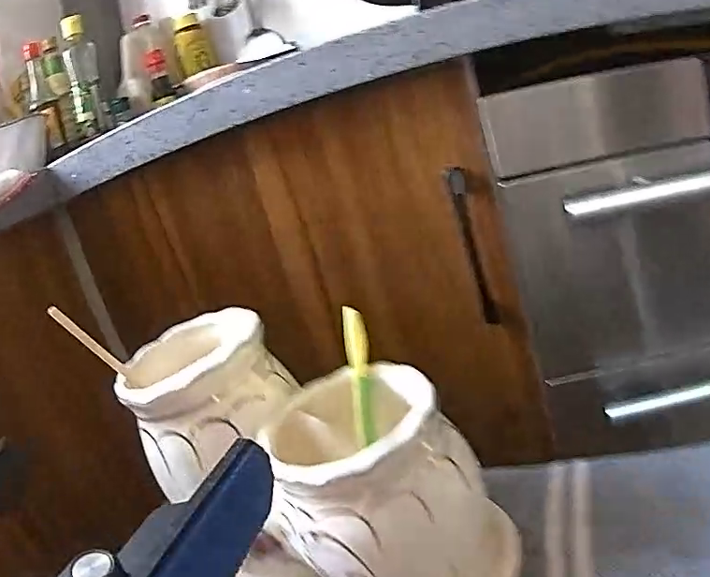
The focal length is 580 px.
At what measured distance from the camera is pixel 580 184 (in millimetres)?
474

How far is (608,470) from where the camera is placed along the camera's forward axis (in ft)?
0.982

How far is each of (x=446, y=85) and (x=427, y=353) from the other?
0.850ft

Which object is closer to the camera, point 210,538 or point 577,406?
point 210,538

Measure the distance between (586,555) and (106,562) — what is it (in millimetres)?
251

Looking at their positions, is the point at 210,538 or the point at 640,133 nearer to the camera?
the point at 210,538

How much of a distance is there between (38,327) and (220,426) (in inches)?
16.28

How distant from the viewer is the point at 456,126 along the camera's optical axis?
18.97 inches

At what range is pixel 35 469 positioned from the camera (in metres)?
0.499

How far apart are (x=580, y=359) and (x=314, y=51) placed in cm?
38.3

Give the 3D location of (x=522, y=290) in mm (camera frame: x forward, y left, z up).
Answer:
(522, -156, -2)

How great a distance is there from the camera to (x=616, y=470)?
29.7 centimetres

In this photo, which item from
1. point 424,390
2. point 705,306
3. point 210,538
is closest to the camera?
point 210,538

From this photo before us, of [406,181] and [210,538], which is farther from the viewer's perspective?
[406,181]

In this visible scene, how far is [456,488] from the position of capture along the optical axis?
22.5 centimetres

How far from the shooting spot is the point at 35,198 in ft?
1.778

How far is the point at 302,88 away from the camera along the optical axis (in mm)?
472

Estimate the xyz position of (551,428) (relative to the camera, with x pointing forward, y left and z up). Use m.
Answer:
(0.573, -0.204, -0.150)

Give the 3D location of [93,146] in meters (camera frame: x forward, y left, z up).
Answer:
(0.540, 0.277, 0.140)

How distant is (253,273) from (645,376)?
413 millimetres

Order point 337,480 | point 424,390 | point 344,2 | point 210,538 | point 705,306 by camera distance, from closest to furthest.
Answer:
1. point 210,538
2. point 337,480
3. point 424,390
4. point 705,306
5. point 344,2

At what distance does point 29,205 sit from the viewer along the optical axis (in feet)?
1.749

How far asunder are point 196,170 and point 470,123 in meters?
0.269
